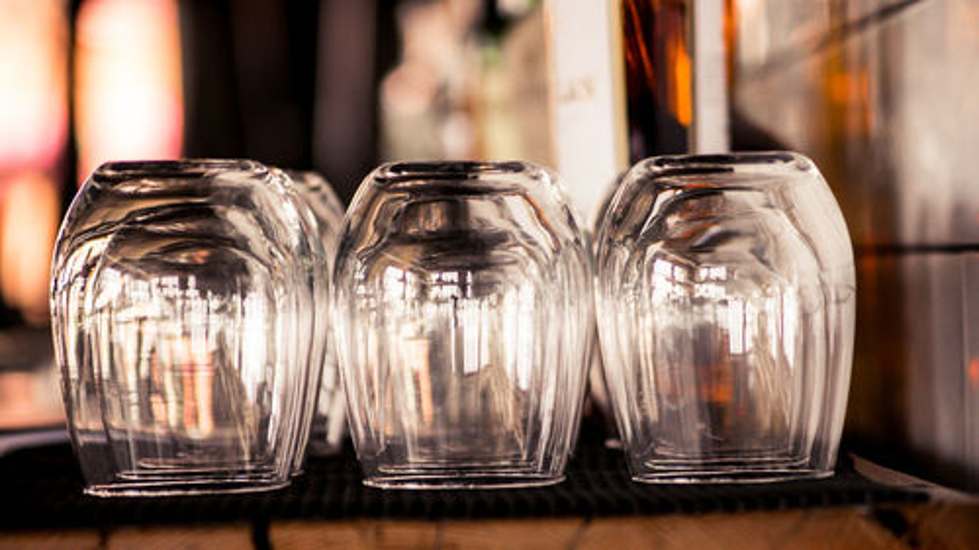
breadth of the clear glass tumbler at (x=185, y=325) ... 8cm.
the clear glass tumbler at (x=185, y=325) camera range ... 54cm.
